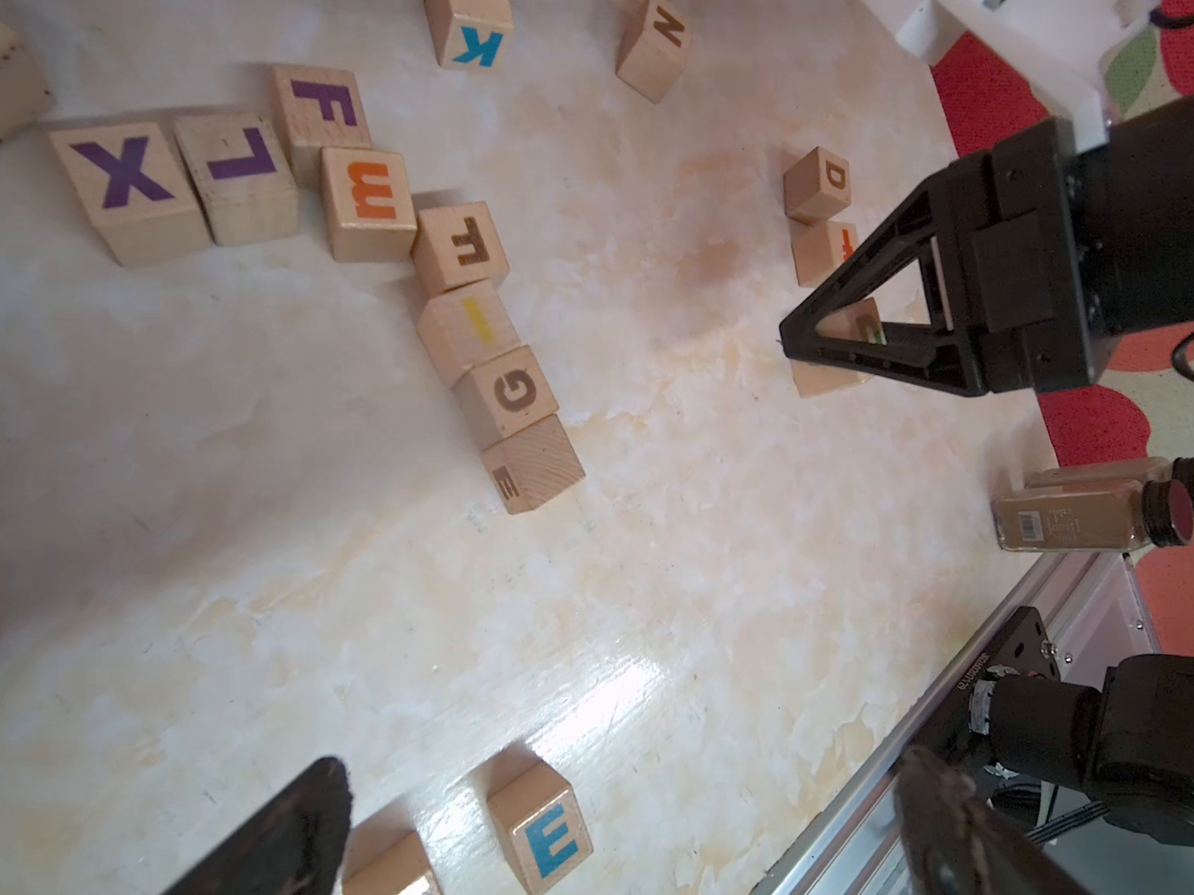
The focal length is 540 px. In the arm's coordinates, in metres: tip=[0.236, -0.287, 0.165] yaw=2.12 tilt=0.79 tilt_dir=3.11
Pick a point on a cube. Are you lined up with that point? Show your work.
Cube: at (229, 145)
Spot straight below the gripper: (436, 659)
Gap right in the image ~ -0.084 m
Gap up in the image ~ 0.170 m
Image right, in the arm's axes = (cos(yaw), sin(yaw)) = (cos(2.12), sin(2.12)) = (-0.522, 0.853)
Image up, in the arm's axes = (-sin(yaw), cos(yaw)) = (-0.853, -0.522)
Move = gap right * image right + gap up * image up = -0.084 * (-0.522, 0.853) + 0.170 * (-0.853, -0.522) = (-0.101, -0.160) m
New position = tip + move = (0.236, -0.287) + (-0.101, -0.160) = (0.135, -0.447) m
Distance to move = sqrt((-0.101)**2 + (-0.160)**2) = 0.189 m
Lined up (within 0.02 m)? 0.189 >= 0.02, so no
